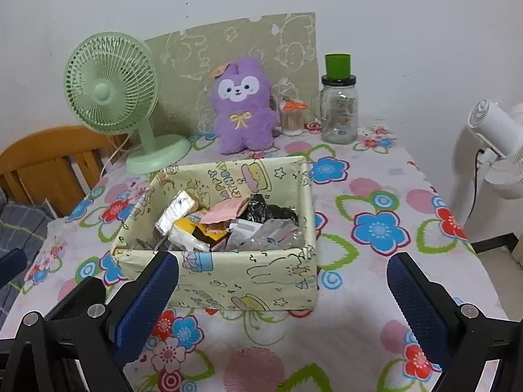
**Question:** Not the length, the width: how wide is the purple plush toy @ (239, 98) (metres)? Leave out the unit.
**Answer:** 0.123

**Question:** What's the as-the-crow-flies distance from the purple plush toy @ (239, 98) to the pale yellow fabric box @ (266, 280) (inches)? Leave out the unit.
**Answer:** 16.4

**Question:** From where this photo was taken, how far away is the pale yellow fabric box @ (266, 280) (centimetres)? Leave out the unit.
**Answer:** 21.5

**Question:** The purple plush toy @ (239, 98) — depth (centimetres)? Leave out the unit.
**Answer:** 53.4

